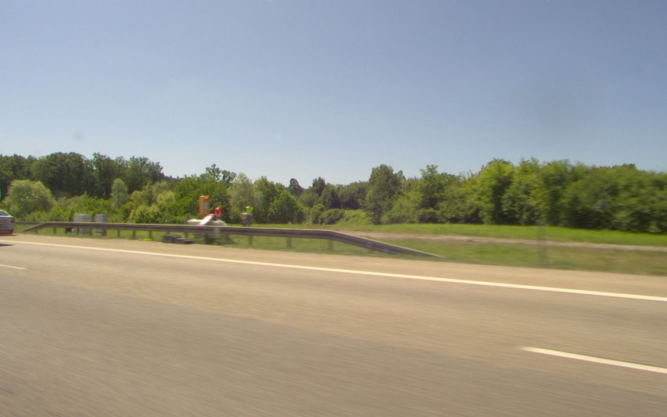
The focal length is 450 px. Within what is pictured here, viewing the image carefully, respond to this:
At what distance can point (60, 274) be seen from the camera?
10.1 meters

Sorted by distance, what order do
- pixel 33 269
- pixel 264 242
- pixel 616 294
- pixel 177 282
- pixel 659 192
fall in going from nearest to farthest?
pixel 616 294 < pixel 177 282 < pixel 33 269 < pixel 264 242 < pixel 659 192

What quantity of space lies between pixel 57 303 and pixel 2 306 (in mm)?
724

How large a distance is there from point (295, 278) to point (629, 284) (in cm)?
675

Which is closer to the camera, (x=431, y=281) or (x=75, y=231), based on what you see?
(x=431, y=281)

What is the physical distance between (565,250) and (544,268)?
16.4ft

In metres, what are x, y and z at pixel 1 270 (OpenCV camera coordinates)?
(-7.67, 1.38, 10.75)

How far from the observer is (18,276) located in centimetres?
965

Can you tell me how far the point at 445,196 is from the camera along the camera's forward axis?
47.0 metres

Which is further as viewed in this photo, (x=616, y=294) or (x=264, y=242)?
(x=264, y=242)

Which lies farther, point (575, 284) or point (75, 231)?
point (75, 231)

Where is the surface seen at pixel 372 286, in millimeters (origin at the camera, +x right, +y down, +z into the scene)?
(758, 1442, 8629)

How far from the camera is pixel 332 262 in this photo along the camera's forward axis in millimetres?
12324

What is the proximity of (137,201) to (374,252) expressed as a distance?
64.6 metres

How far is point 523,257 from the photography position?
14.0 m

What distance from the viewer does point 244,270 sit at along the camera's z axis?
10.8 meters

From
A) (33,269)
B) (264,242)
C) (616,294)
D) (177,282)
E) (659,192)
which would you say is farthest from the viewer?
(659,192)

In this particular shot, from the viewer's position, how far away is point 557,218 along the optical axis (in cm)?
2879

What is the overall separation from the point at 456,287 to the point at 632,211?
22.2 meters

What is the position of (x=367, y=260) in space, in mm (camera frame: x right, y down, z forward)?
(995, 1438, 12795)

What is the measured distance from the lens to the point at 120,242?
19261 mm

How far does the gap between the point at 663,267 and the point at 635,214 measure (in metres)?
16.2

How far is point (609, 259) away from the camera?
12.8 m
